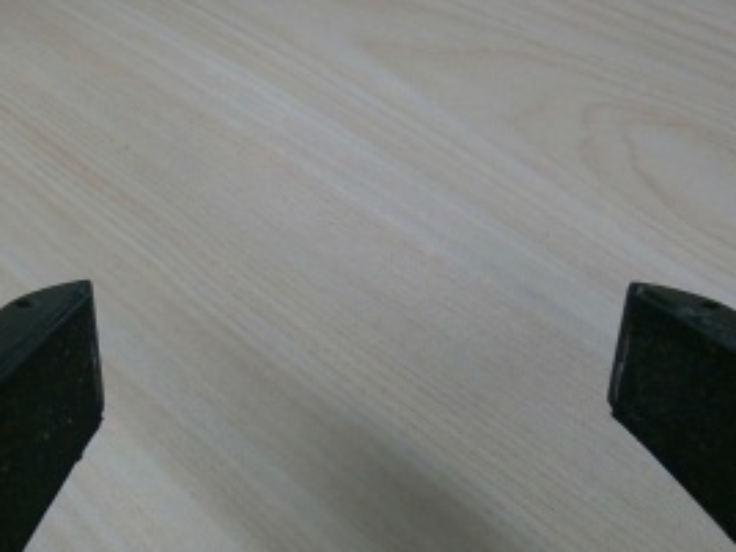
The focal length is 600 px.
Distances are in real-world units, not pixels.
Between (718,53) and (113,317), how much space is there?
20.4 cm

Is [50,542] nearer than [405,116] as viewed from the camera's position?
Yes

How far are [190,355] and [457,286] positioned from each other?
0.251ft

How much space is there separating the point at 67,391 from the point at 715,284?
16.2cm

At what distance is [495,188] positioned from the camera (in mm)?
182

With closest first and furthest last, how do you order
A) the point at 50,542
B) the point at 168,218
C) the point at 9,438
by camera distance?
the point at 9,438 → the point at 50,542 → the point at 168,218

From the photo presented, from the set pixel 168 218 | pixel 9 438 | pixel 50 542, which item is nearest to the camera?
pixel 9 438

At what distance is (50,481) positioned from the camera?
0.076m

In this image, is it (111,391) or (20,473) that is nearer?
(20,473)

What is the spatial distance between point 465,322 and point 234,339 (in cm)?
6.4

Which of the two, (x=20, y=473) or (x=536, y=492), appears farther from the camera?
(x=536, y=492)

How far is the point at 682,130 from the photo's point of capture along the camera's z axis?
18.9cm

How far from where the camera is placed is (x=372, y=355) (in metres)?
0.162

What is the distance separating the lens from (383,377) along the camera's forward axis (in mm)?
160

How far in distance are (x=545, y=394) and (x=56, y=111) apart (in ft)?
0.593

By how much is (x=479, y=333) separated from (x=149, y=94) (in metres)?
0.135

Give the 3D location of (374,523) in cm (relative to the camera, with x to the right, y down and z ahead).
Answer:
(0.1, 6.0, 14.6)

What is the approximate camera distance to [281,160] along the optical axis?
0.614ft

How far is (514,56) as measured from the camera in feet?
0.662

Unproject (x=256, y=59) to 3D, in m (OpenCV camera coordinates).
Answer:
(-0.039, -0.076, 0.204)

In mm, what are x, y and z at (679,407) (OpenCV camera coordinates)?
(43, 18, 88)

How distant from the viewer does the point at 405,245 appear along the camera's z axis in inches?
6.90

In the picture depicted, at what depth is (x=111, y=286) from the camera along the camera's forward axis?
17.1cm
